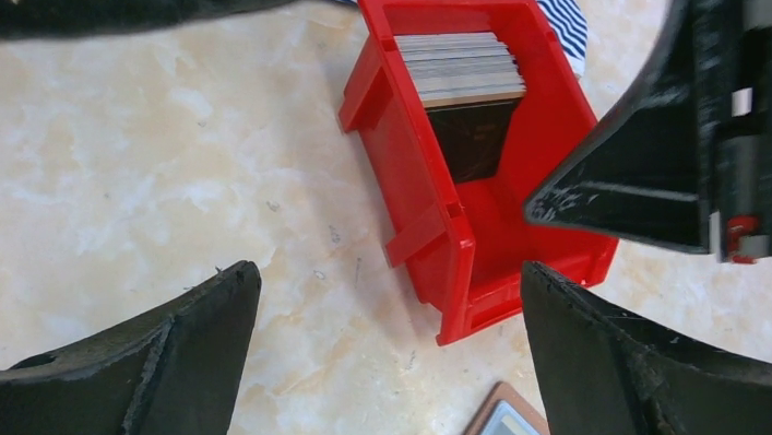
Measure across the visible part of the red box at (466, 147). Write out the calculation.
Actual span ~ 12.8 cm
Edges: (376, 179), (588, 105)
Span in the image = sqrt((588 - 376)**2 + (179 - 105)**2) = 225 px
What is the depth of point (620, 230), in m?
0.203
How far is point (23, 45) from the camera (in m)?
0.249
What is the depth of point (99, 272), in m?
0.223
